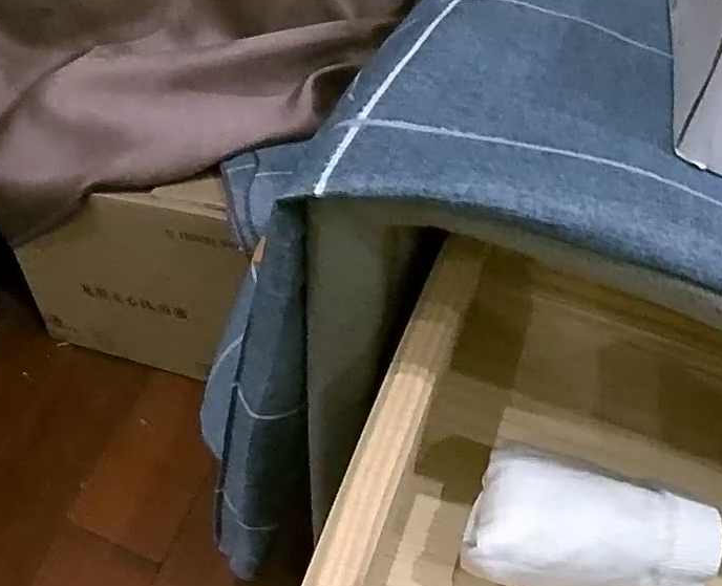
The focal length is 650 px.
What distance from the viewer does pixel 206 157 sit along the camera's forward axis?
19.75 inches

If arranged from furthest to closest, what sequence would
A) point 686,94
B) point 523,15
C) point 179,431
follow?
point 179,431, point 523,15, point 686,94

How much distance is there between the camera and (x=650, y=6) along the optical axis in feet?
0.942

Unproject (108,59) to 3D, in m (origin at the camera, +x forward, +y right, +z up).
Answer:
(0.553, -0.237, 0.232)

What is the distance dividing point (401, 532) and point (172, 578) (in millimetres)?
357

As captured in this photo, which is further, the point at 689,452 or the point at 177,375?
the point at 177,375

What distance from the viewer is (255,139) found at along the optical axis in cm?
50.8

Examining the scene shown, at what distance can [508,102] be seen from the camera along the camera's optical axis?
0.189 metres

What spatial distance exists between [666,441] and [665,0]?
23.9 cm

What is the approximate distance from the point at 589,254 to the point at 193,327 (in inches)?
18.94

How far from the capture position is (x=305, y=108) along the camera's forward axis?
1.729ft

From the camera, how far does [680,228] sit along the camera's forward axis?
146 mm

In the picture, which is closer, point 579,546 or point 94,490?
point 579,546

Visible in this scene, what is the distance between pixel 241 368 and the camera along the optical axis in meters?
0.241

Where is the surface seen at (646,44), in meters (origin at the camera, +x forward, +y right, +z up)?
(0.245, 0.116, 0.114)

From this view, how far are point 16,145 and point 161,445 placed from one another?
32.0 centimetres

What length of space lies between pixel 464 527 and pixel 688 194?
153 mm

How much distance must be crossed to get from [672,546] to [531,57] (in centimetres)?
17.8

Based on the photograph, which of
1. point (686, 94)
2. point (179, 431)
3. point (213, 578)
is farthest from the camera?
point (179, 431)

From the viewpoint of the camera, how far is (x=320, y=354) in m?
0.221

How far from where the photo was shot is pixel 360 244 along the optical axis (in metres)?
0.187

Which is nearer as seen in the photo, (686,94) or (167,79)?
(686,94)

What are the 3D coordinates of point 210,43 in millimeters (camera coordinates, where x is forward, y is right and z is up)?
(549, -137, 233)
